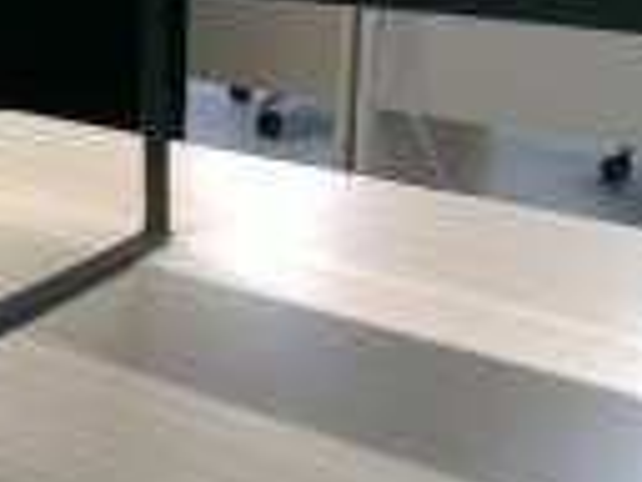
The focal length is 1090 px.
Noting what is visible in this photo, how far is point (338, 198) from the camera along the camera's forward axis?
1.752 feet

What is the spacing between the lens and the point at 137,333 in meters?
0.390

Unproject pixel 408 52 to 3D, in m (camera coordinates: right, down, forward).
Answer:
(0.127, -0.287, 1.750)

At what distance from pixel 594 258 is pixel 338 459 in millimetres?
195

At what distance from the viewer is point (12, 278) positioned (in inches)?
17.08

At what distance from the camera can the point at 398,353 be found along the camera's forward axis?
0.389m

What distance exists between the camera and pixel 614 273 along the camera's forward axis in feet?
1.522

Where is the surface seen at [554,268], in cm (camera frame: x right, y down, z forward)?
(9.3, 1.2, 46.9)

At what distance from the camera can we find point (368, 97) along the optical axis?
1778 mm

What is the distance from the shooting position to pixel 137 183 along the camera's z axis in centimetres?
54.7

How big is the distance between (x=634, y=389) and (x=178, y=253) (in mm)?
188

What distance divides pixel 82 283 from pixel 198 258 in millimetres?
56

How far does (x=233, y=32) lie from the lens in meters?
1.835

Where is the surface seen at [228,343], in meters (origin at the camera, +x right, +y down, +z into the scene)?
(-0.034, 0.037, 0.389)

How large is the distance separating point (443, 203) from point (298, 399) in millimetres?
203

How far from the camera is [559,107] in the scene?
5.629 ft
